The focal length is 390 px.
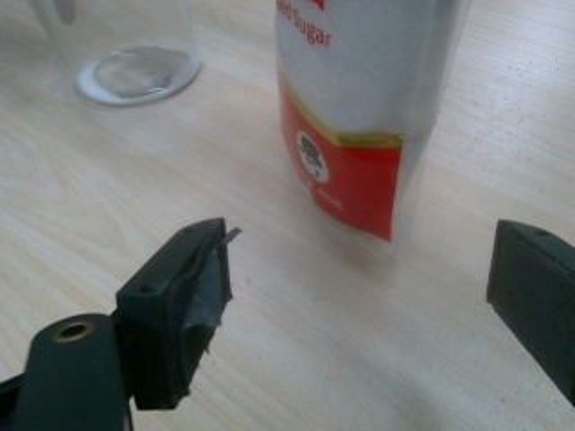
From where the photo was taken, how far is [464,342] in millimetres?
139

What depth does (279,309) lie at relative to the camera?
15.5 cm

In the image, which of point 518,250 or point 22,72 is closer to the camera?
point 518,250

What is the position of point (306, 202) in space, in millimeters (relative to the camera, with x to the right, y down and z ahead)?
(9, -7, 189)

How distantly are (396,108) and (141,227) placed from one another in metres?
0.132

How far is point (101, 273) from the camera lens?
17.5 centimetres

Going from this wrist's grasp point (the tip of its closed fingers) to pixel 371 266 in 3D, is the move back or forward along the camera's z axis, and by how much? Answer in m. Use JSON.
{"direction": "forward", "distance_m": 0.052}

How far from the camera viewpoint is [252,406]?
0.440 ft

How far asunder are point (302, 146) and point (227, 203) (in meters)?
0.056

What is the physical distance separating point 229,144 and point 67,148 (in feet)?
0.301

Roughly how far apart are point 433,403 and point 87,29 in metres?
0.247

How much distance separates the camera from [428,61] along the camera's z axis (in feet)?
0.315

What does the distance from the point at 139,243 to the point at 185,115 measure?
0.300 feet

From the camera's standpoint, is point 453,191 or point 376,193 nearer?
point 376,193

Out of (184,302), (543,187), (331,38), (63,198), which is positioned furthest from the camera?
(63,198)

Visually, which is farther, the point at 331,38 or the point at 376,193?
the point at 376,193

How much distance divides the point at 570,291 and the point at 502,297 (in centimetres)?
2.3

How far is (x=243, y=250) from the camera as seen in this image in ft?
0.573

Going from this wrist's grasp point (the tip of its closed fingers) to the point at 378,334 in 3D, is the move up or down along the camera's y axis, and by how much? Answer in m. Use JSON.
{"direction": "down", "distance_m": 0.038}

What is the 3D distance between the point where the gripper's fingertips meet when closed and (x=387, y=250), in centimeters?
6.1

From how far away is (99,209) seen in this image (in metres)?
0.199

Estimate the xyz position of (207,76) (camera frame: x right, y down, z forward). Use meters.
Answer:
(-0.052, -0.092, 0.264)

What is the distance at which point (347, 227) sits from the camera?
176 mm

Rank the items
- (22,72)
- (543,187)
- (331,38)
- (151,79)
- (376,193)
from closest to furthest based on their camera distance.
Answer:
(331,38) < (376,193) < (543,187) < (151,79) < (22,72)

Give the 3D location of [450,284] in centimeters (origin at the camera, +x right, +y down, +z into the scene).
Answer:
(6.7, 2.8, 15.4)

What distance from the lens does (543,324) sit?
75 millimetres

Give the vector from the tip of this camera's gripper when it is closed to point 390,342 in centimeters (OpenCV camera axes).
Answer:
(1.9, 4.1, 3.1)
